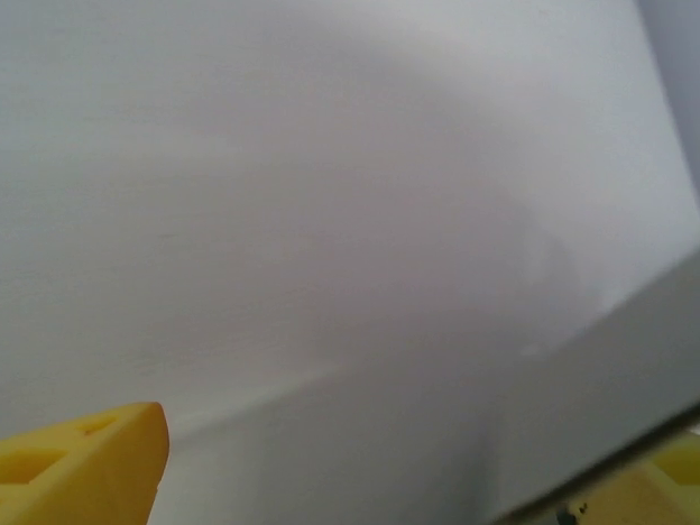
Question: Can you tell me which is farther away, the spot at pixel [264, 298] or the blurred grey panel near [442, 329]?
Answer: The blurred grey panel near [442, 329] is further away.

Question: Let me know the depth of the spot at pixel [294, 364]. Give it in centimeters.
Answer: Somewhere near 15.5 cm.

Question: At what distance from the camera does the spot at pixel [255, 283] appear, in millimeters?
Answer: Approximately 152 mm.

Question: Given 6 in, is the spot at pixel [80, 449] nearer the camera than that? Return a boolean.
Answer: True

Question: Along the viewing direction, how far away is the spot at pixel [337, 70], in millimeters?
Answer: Roughly 200 mm.

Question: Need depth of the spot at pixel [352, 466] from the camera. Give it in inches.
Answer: It's 6.4 in away.

